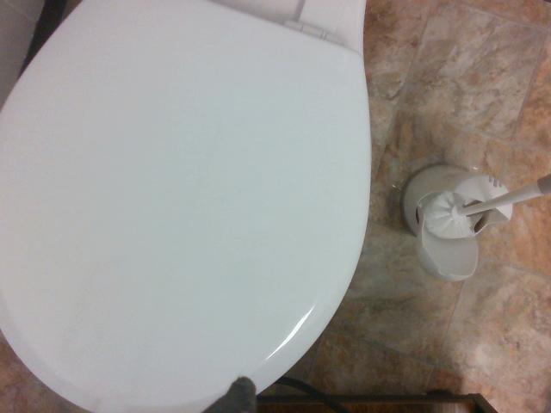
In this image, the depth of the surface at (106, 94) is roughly 41 cm.
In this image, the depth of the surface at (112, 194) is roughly 41 cm.
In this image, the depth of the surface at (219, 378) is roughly 40 cm.
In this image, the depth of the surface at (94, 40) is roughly 41 cm.
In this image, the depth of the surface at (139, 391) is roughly 40 cm.
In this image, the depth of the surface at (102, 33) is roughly 41 cm.
